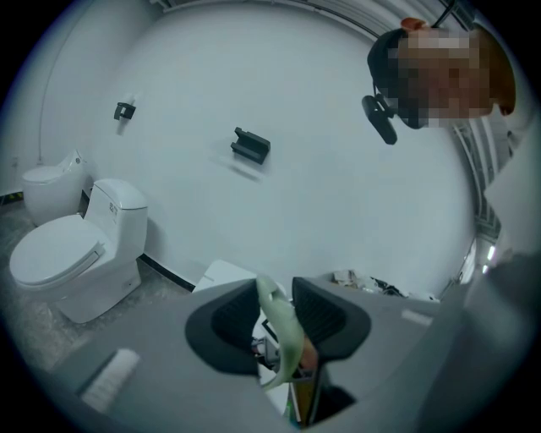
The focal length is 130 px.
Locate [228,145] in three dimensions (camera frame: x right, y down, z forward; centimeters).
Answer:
(-23.4, -37.0, 59.3)

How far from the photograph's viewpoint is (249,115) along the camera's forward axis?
55.5cm

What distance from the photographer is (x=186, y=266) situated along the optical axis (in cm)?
75.1

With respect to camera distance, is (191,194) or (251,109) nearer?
(251,109)

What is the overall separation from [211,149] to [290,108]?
46.9 cm

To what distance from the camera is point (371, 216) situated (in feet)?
2.187

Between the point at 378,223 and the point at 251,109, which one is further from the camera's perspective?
the point at 378,223

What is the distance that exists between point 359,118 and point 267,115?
532mm

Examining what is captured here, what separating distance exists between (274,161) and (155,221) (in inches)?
34.44

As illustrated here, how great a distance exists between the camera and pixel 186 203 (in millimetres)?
658

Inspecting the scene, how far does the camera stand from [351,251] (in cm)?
71.6

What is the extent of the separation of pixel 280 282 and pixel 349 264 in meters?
0.472

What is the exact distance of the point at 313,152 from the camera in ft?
1.962

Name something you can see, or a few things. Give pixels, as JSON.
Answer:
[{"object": "brush", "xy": [282, 338]}]

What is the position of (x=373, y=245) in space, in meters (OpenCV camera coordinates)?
(0.662, 0.194, 0.708)

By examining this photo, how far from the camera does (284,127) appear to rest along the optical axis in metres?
0.571

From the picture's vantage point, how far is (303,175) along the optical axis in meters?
0.625

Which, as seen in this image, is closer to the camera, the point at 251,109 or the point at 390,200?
the point at 251,109
